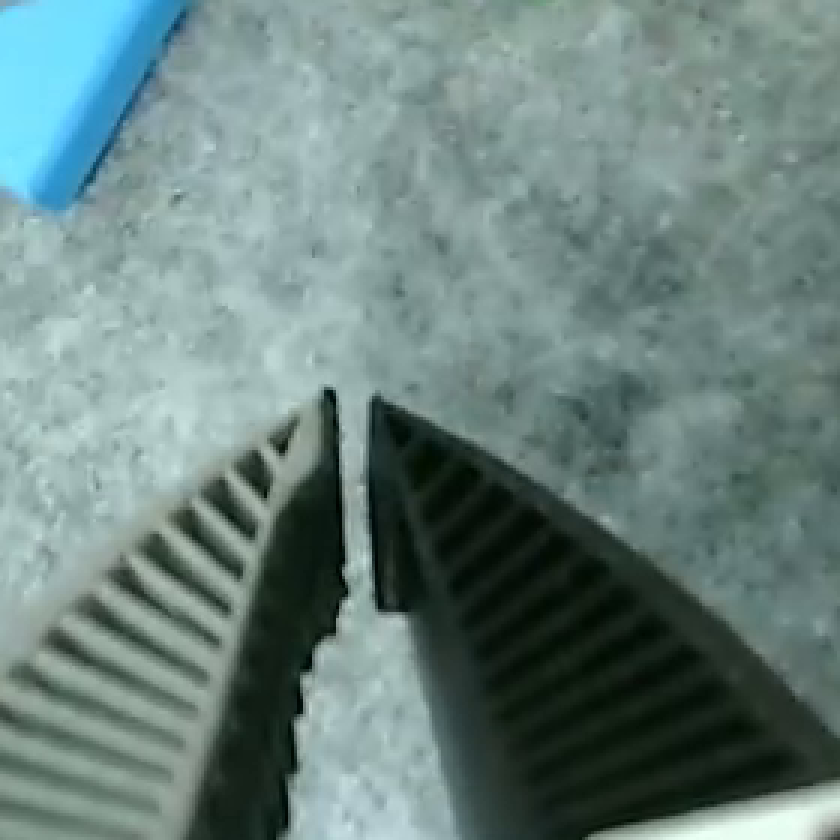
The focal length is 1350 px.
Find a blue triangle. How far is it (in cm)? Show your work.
Pixel: (31, 85)
Edge pixels: (18, 6), (83, 187)
Apparent size = √((83 - 18)² + (187 - 6)²) = 192 px
Actual size ≈ 2.3 cm
Depth = focal length × actual size / apparent size = 1350 × 2.3 / 192 = 16.2 cm
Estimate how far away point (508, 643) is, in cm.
9.7
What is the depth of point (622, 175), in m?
0.148
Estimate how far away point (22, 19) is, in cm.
16.5
